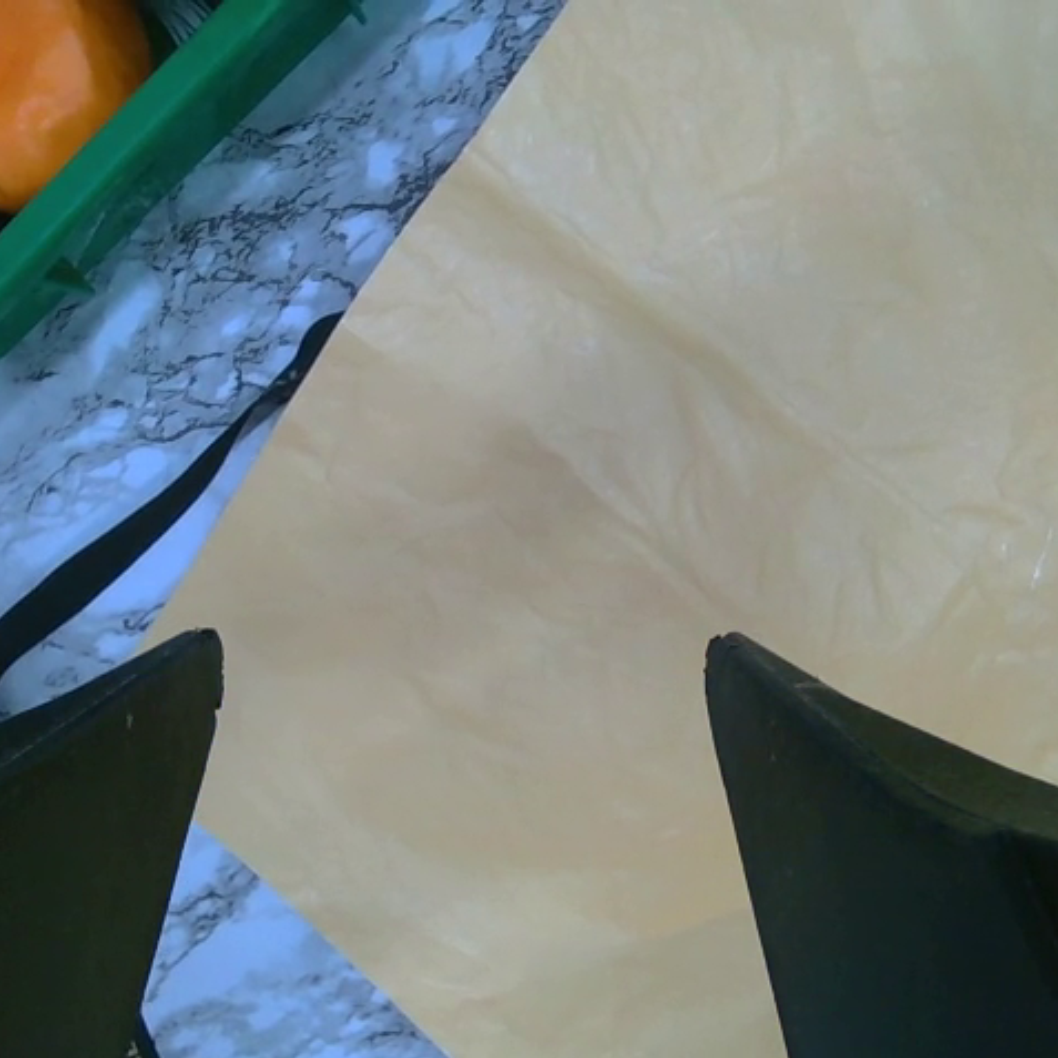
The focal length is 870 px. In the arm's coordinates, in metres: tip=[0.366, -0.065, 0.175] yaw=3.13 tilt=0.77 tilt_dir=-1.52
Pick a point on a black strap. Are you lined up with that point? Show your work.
Black strap: pixel (69, 588)
Where the gripper would land, going straight down: (505, 549)
Offset right in the picture: about -0.158 m
Offset up in the picture: about -0.014 m
Picture right, in the arm's axes = (cos(yaw), sin(yaw)) = (cos(3.13), sin(3.13)) = (-1.000, 0.012)
Picture up, in the arm's axes = (-sin(yaw), cos(yaw)) = (-0.012, -1.000)
Move = offset right * picture right + offset up * picture up = -0.158 * (-1.000, 0.012) + (-0.014) * (-0.012, -1.000) = (0.158, 0.012) m
New position = tip + move = (0.366, -0.065) + (0.158, 0.012) = (0.524, -0.053) m
Length of the move = sqrt(0.158^2 + 0.012^2) = 0.158 m
Lined up (within 0.02 m)? 0.158 >= 0.02, so no
